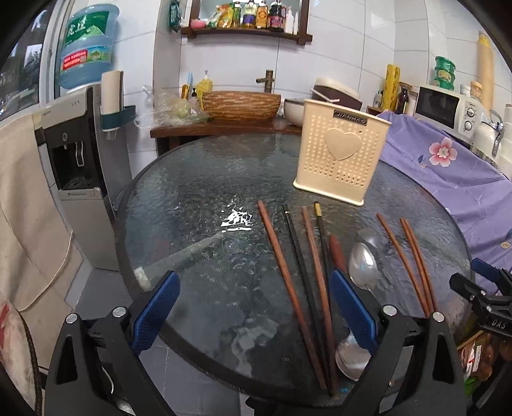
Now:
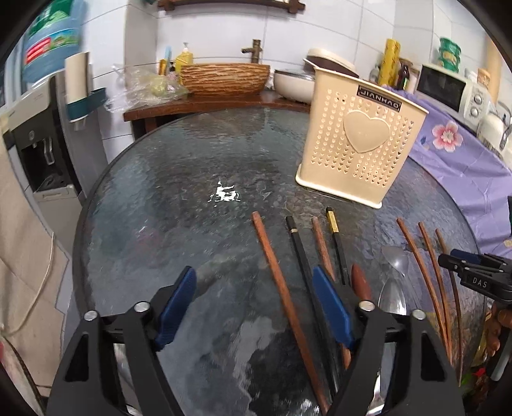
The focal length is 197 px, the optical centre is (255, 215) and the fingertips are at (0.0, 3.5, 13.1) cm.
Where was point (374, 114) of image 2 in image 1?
[347, 129]
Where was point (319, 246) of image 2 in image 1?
[306, 225]
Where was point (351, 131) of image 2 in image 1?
[331, 144]
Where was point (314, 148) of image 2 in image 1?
[305, 158]
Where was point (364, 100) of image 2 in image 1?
[339, 119]
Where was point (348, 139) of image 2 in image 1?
[329, 150]
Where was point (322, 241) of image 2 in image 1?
[308, 221]
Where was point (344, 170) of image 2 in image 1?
[329, 174]
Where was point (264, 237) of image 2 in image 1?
[267, 221]
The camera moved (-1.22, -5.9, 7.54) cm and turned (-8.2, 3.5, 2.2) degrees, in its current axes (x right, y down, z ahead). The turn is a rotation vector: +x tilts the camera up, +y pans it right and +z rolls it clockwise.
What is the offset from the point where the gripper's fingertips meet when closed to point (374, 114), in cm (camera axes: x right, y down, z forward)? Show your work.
Match in image 1: (347, 129)
Lens distortion: too large to triangulate
Estimated depth ≈ 16.4 cm
Right of the camera ≈ 12.9 cm
Down from the camera ≈ -11.0 cm
From the fingertips = (right, down, depth) - fingertips = (12.9, -11.0, 16.4) - (0.0, 3.5, 13.1) = (12.9, -14.5, 3.3) cm
Between the fingers? no
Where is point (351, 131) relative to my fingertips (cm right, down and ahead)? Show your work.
Match in image 1: (331, 144)
Lens distortion: too large to triangulate
Estimated depth ≈ 18.9 cm
Right of the camera ≈ 10.9 cm
Down from the camera ≈ -9.5 cm
From the fingertips = (right, down, depth) - fingertips = (10.9, -9.5, 18.9) - (0.0, 3.5, 13.1) = (10.9, -13.0, 5.8) cm
Between the fingers? no
